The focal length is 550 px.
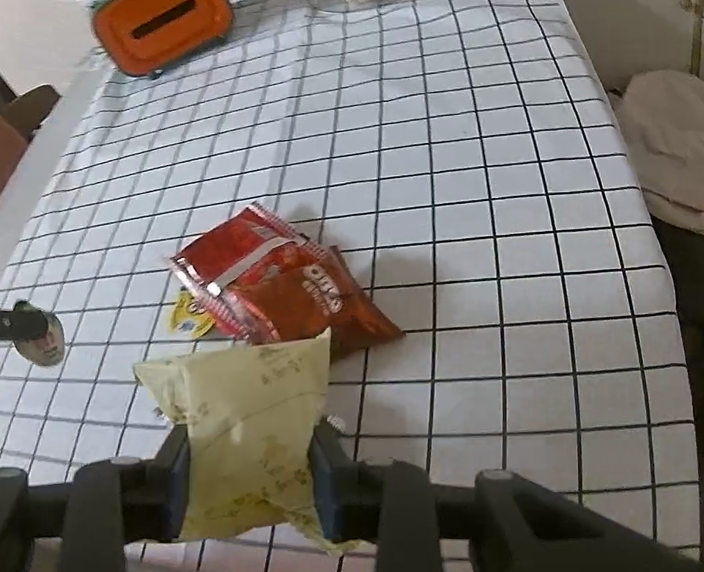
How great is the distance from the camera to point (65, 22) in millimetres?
1058

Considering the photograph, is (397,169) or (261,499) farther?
(397,169)

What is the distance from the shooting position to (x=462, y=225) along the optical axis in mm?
423

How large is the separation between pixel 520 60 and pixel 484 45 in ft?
0.169

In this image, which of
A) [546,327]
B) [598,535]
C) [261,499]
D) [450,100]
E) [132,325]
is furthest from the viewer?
[450,100]

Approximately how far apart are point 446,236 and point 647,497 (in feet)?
0.791

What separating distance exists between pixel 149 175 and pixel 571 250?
452mm

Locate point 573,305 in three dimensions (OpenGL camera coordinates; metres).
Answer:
(0.155, -0.012, -0.357)

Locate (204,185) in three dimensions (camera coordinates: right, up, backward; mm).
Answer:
(-150, 105, -542)

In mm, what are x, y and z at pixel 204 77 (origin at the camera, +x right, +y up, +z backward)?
(-190, 284, -680)

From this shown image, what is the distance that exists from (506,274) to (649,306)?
0.109 m

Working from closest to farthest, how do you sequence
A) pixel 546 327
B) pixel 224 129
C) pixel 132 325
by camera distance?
pixel 546 327 → pixel 132 325 → pixel 224 129

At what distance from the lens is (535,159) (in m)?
0.441

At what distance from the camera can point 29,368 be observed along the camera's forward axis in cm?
46.1

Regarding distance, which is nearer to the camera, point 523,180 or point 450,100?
point 523,180

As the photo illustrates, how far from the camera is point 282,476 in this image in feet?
0.417

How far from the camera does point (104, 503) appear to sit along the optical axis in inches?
2.88

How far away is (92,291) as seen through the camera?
498mm

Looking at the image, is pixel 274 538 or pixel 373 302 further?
pixel 373 302

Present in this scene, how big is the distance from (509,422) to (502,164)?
0.741 feet

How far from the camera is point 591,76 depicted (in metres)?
0.484

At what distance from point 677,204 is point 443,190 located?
478 mm

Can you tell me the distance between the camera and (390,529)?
73 millimetres
